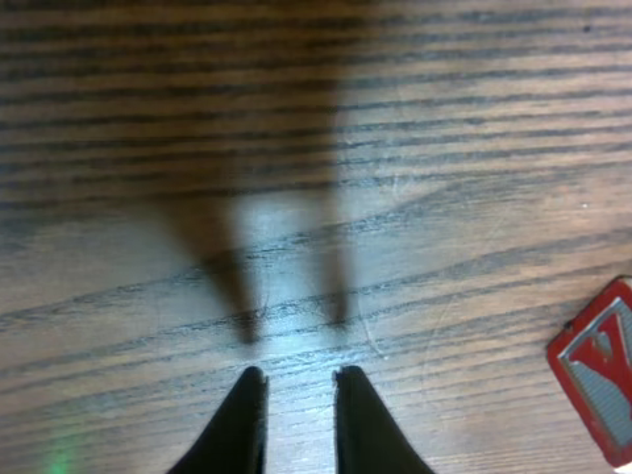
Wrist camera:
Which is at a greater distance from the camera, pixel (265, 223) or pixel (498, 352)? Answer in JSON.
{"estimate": "pixel (498, 352)"}
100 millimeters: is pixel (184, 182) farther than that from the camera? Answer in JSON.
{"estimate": false}
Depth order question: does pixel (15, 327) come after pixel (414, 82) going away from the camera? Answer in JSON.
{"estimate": true}
